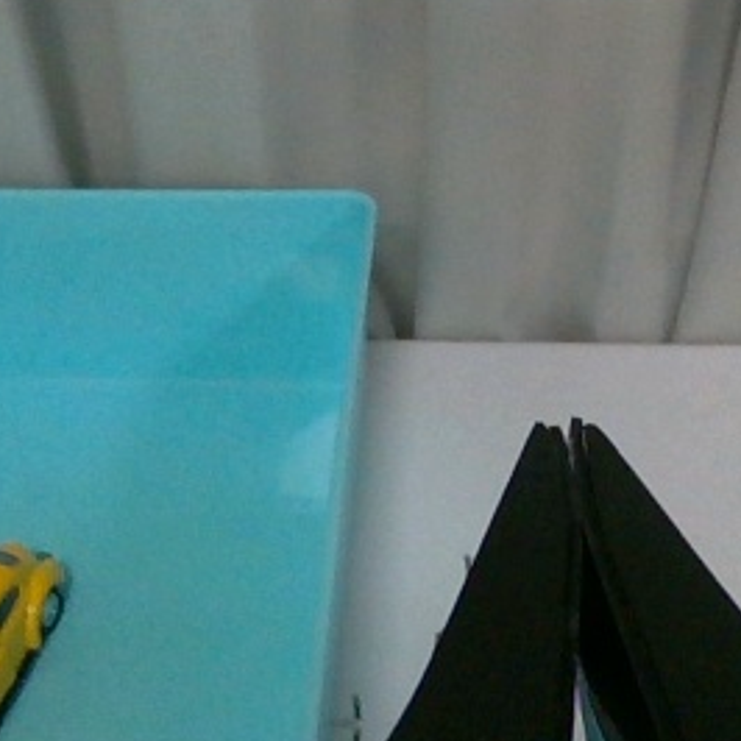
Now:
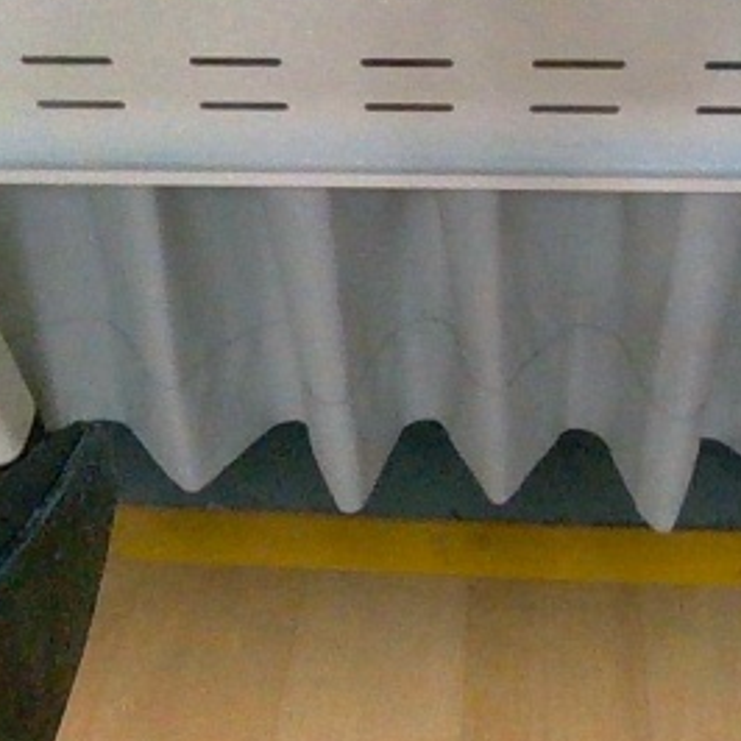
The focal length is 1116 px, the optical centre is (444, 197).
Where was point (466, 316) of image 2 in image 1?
hidden
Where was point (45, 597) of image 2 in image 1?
on the gripper
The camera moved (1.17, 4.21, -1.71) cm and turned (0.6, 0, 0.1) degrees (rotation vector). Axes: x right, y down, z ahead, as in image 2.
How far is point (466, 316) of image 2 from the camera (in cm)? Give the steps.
Match in image 1: hidden, so can't triangulate
Estimated depth ≈ 68.8 cm
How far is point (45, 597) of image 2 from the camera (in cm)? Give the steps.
Match in image 1: it moves with the camera, so can't triangulate
Estimated depth ≈ 8.5 cm
